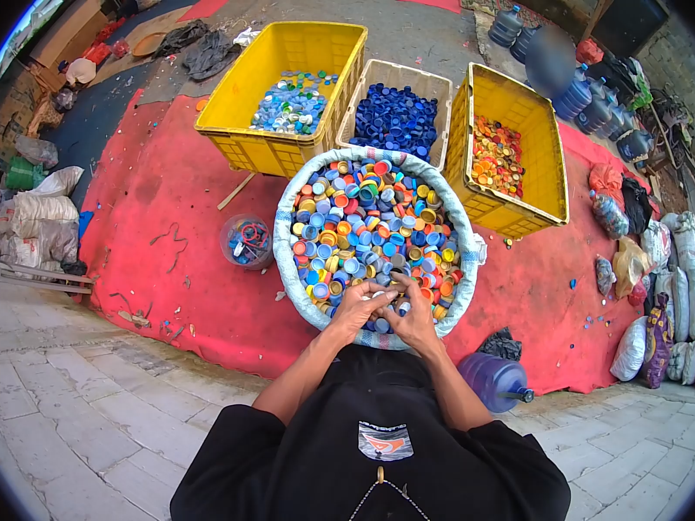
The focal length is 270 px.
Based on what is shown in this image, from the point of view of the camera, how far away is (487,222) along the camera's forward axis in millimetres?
919

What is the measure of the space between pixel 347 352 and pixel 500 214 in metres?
0.683

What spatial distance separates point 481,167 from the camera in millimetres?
930

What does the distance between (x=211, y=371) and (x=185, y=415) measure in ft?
1.595

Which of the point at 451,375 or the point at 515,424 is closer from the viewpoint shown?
the point at 451,375

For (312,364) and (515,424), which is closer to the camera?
(312,364)

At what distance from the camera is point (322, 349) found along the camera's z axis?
0.418m

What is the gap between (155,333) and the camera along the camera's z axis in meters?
1.292

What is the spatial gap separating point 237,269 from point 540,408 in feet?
5.973

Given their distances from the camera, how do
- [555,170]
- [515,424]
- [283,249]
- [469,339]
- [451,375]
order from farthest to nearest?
1. [469,339]
2. [515,424]
3. [555,170]
4. [283,249]
5. [451,375]

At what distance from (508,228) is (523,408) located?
3.190ft

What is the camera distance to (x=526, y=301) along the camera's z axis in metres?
1.343

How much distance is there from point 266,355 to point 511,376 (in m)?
1.225

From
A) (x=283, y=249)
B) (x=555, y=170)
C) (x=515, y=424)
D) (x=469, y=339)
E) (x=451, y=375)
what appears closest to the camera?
(x=451, y=375)

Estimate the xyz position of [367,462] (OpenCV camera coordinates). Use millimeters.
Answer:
(19, 206, 214)

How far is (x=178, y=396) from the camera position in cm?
77.2

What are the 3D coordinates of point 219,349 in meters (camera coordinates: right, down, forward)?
(-0.718, 0.495, 1.315)

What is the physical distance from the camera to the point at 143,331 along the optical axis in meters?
1.266

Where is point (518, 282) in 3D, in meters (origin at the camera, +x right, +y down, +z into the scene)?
(1.019, 0.129, 1.354)

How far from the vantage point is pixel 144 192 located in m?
1.336

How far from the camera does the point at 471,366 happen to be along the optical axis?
44.61 inches

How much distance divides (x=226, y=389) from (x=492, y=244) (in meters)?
1.571
